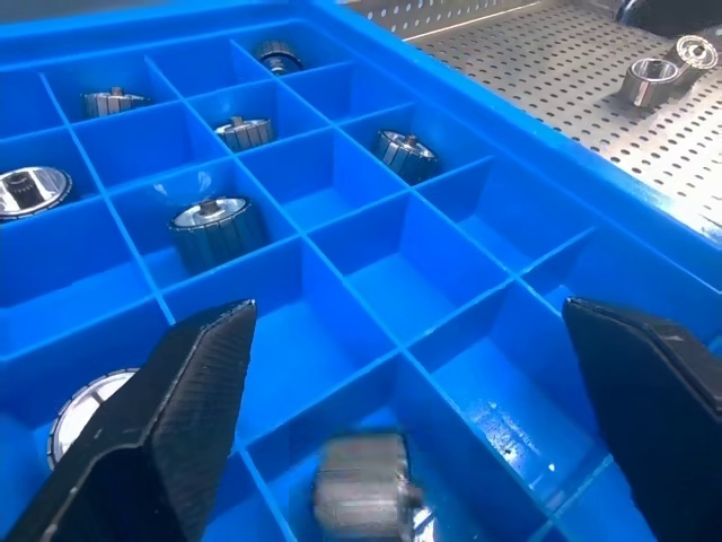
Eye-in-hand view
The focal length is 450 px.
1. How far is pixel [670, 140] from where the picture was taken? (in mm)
349
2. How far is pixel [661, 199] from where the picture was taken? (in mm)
166
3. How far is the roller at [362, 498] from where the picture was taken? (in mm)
116
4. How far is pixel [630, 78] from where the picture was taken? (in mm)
380
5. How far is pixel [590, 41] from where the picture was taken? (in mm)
469
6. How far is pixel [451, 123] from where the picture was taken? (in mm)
223
